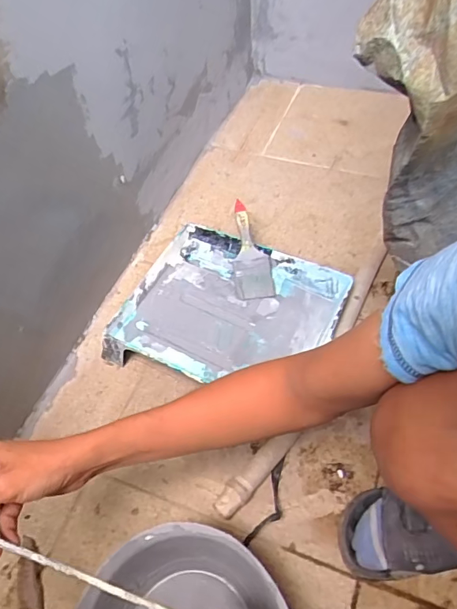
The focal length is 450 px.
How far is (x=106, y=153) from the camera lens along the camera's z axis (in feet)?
2.515

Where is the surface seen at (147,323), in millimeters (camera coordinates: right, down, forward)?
(-142, 34, 794)

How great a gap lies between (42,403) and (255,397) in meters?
0.472

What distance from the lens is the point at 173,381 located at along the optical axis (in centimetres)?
76.8

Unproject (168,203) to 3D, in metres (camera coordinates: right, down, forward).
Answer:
(-0.135, -0.227, 1.020)

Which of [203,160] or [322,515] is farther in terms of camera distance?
[203,160]

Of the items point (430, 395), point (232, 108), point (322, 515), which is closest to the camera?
point (430, 395)

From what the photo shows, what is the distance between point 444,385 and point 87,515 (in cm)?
55.6

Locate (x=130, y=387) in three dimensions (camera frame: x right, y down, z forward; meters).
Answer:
(-0.167, 0.142, 0.769)

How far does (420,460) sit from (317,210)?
788 mm

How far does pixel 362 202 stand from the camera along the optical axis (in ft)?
3.323

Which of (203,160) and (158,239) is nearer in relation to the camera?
(158,239)

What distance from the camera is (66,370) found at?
2.595 feet

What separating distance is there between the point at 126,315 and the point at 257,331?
0.231 meters

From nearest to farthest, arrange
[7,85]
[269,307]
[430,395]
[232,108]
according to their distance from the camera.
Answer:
[430,395], [7,85], [269,307], [232,108]

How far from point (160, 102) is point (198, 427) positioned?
0.694 m

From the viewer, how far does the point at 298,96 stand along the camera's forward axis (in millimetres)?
1292

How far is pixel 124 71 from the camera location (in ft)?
2.485

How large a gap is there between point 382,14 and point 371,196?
0.718 meters

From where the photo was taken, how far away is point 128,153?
2.728 feet

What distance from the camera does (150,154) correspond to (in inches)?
35.57

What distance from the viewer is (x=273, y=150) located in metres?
1.138
